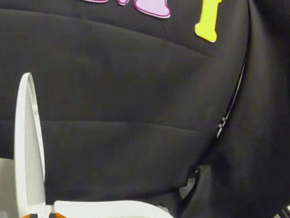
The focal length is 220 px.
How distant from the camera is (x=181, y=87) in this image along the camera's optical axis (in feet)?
3.096

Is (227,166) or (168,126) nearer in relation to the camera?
(168,126)

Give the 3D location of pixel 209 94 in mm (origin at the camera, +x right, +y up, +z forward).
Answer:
(329, 86, 1067)

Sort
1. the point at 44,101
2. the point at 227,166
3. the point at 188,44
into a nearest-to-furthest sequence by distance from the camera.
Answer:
the point at 44,101 → the point at 188,44 → the point at 227,166

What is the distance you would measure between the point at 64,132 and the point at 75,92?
0.565ft

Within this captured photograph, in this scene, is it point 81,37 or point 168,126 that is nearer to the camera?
point 81,37

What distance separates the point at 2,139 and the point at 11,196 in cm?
35.3

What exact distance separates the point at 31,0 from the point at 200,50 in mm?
704

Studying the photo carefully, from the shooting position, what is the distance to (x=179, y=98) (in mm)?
963

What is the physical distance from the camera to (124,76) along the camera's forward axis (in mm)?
773

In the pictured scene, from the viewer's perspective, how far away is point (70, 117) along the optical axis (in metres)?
0.710

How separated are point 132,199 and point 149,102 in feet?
2.026

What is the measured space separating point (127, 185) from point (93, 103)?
0.537m

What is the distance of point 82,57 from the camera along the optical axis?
65.8 centimetres

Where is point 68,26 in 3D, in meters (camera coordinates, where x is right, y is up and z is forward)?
(-0.204, 0.291, 0.598)

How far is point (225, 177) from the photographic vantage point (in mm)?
1175

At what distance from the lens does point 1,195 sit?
312mm

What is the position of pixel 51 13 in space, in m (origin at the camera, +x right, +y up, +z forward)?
(-0.240, 0.332, 0.552)

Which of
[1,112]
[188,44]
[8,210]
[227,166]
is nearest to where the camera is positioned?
[8,210]

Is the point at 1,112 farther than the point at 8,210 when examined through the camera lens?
Yes

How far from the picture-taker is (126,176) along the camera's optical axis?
0.988 metres

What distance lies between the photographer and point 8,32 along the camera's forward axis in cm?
49.7

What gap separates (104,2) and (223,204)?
1.275 m
